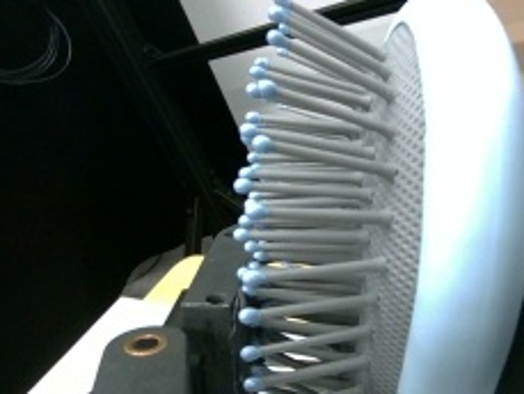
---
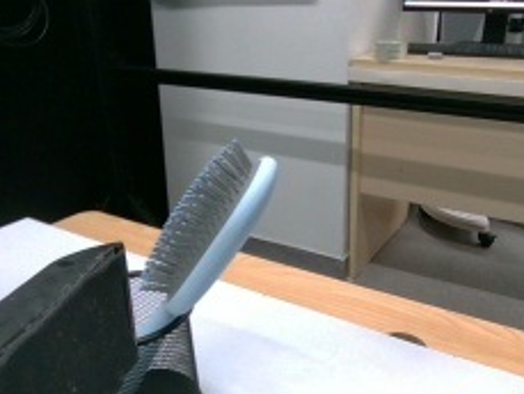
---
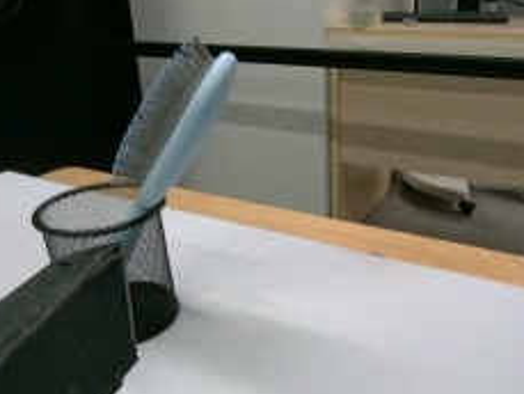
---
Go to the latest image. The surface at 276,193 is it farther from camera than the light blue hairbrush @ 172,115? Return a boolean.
true
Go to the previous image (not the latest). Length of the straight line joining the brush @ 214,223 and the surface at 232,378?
approximately 184mm
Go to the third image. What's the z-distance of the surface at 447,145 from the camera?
approximately 1431mm
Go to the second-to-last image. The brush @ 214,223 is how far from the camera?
approximately 278mm
